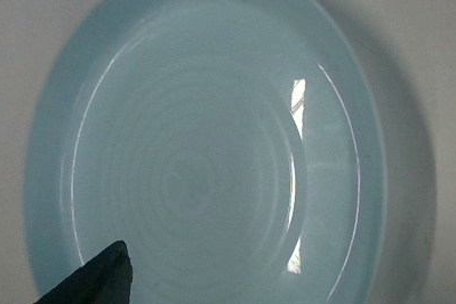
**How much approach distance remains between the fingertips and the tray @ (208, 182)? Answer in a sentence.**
The approach-axis offset between the TCP and the tray @ (208, 182) is 0.082 metres.

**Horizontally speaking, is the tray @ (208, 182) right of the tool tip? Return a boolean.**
false

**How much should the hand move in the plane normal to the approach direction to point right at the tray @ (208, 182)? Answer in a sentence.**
The in-plane displacement from the gripper axis to the tray @ (208, 182) amounts to 0.039 metres left and 0.033 metres down.

